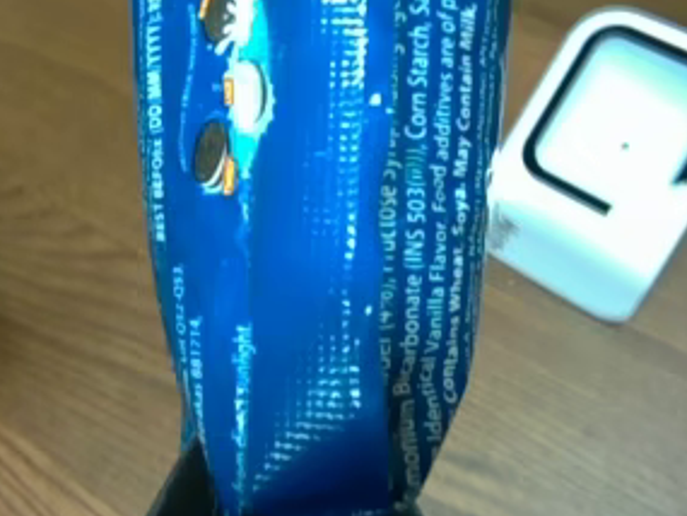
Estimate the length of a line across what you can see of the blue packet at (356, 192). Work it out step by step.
Real size ≈ 3.3 cm
Edges: (143, 184), (485, 197)
Size in pixels = √((485 − 143)² + (197 − 184)²) = 342 px
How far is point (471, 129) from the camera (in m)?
0.072
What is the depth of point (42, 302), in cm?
46.5
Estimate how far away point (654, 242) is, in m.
0.346
